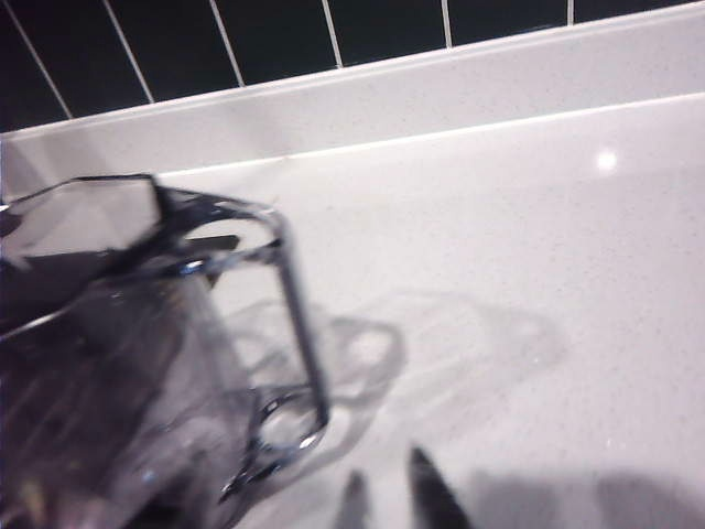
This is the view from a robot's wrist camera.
Q1. Depth to the point at (512,256), please.
[a] 17.5 inches [b] 9.5 inches [c] 32.3 inches [d] 5.2 inches
A1. b

Q2. How far back is the point at (368,117) relative to the point at (593,152), as seen by the camera?
[a] 2.6 inches [b] 5.6 inches [c] 12.2 inches [d] 26.5 inches
A2. a

Q3. Can you tell if the point at (582,403) is more than 4 inches away from the camera?
[a] No [b] Yes
A3. b

